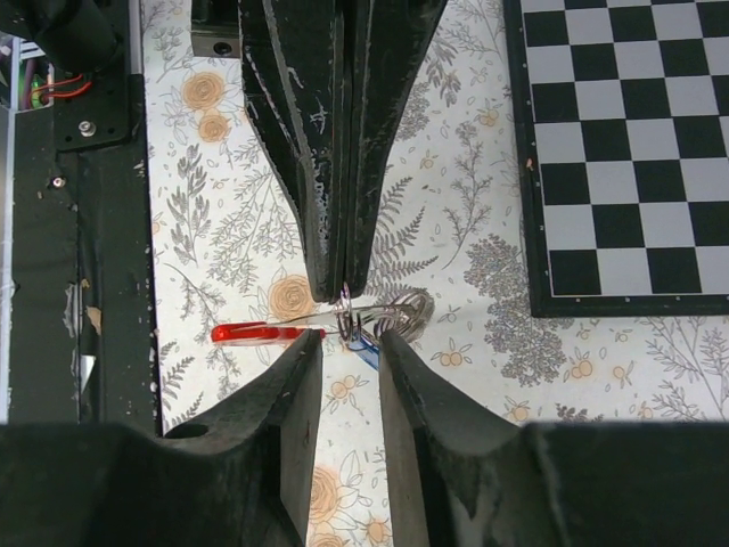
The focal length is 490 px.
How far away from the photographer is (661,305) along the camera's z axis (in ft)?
1.177

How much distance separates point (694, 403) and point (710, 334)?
0.054 m

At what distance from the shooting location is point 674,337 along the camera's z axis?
37.1cm

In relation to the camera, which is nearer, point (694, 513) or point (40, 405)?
point (694, 513)

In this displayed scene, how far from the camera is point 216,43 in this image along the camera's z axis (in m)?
0.162

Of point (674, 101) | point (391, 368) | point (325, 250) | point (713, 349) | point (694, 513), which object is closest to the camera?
point (694, 513)

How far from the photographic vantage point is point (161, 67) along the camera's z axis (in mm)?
456

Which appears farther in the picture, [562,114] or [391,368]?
[562,114]

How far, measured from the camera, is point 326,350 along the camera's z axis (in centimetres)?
38.2

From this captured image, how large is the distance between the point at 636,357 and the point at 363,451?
214mm

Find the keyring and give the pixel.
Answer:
[262,333]

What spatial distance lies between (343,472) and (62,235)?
30.7cm

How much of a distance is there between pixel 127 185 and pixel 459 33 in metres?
0.326

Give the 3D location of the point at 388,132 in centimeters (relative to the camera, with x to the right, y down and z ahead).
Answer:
(0.6, -3.6, 12.7)

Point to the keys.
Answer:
(367, 353)

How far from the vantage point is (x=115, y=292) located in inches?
15.80

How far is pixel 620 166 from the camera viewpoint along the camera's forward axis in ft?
1.267

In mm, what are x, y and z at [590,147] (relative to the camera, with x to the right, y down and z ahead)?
(178, -99, 392)

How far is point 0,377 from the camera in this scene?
15.20 inches
